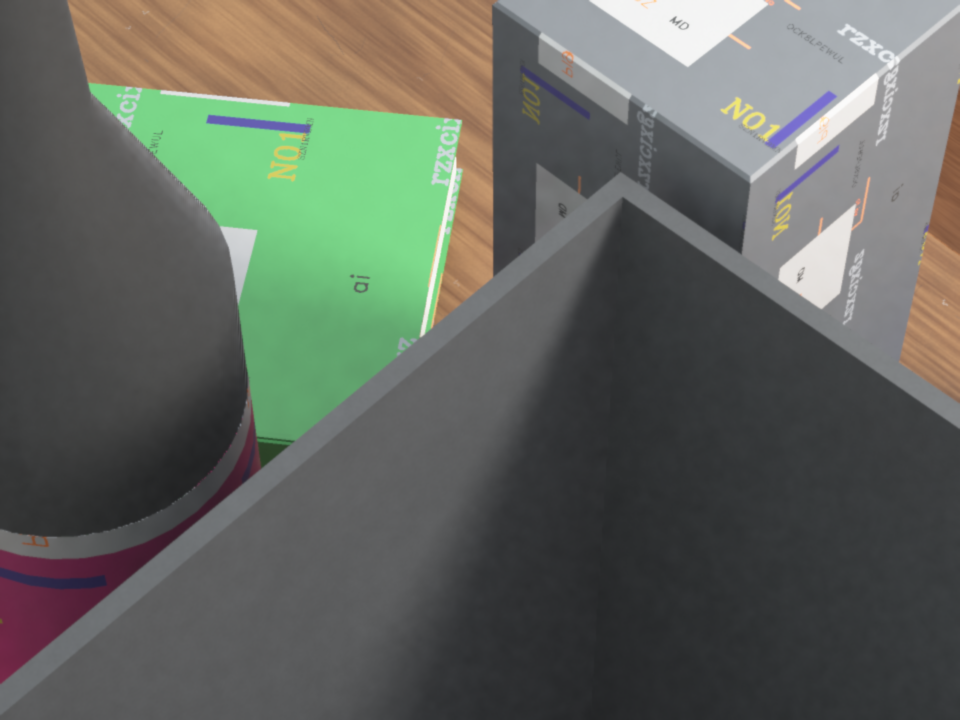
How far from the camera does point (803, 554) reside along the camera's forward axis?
505 mm

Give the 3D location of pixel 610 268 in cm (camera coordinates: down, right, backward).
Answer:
(-1.8, 2.6, -48.6)

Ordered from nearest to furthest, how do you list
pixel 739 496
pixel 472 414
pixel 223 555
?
pixel 223 555
pixel 472 414
pixel 739 496

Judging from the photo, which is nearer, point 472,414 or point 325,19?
point 472,414

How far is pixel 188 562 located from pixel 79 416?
0.067 meters

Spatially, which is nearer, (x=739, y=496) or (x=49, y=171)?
(x=49, y=171)

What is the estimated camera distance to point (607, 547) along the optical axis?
569 millimetres

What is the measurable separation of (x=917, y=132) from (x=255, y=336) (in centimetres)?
24.7

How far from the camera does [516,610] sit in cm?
55.3

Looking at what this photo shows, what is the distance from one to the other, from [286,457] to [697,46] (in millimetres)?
124

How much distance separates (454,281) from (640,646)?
0.185 metres

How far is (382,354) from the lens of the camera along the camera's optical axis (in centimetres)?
69.5

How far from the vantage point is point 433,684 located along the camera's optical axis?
54.1 cm

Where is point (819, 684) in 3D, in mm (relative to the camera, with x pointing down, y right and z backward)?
(72, 75, -535)

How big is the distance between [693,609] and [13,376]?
0.173 m

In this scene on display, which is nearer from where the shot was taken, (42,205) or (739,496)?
(42,205)

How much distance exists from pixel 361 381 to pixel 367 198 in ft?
0.226

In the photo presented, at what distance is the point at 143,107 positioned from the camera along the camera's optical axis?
0.754m

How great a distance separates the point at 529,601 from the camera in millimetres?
556

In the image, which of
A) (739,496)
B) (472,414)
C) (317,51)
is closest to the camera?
(472,414)

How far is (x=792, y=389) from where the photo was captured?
18.48 inches

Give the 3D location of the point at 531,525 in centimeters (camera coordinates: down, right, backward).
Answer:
(3.6, 1.1, -53.1)

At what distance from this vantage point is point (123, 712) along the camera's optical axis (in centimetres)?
43.6
